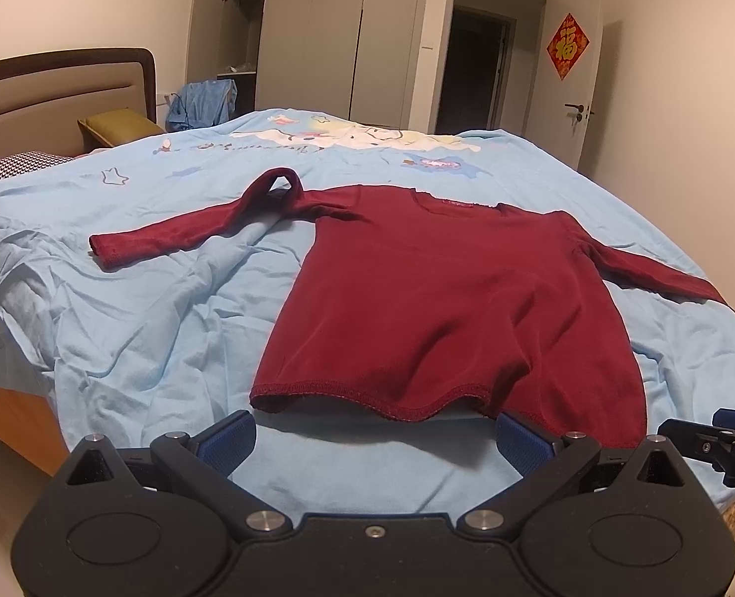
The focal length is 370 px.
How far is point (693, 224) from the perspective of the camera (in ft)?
4.672

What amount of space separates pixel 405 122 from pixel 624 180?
5.966 feet

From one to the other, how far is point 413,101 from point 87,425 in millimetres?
3236

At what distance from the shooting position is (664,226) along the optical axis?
167.5 cm

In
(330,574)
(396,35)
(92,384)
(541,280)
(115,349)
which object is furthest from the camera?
(396,35)

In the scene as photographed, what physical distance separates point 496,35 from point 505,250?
4783 mm

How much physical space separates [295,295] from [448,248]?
0.214 meters

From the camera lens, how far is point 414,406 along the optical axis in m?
0.253

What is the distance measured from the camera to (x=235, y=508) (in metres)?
0.062

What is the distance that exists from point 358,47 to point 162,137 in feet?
7.433

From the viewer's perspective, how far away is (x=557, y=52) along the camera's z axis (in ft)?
7.227

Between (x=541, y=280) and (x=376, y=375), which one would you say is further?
(x=541, y=280)

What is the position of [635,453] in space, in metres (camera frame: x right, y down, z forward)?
(0.070, 0.039, 0.073)

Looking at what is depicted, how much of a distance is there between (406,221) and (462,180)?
1.394 feet

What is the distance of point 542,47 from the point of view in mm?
2405

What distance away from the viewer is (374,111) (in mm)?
2901

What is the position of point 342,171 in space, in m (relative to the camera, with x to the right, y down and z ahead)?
(-0.061, -0.300, 0.848)

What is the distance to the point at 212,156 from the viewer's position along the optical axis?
950mm

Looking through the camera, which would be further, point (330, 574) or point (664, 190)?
point (664, 190)

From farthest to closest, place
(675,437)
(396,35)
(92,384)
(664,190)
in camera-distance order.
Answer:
(396,35) → (664,190) → (92,384) → (675,437)

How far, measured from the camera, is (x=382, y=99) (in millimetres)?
2846

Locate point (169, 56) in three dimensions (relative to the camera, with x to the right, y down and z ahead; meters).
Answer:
(-1.541, -1.906, 2.156)

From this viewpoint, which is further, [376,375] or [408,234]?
[408,234]
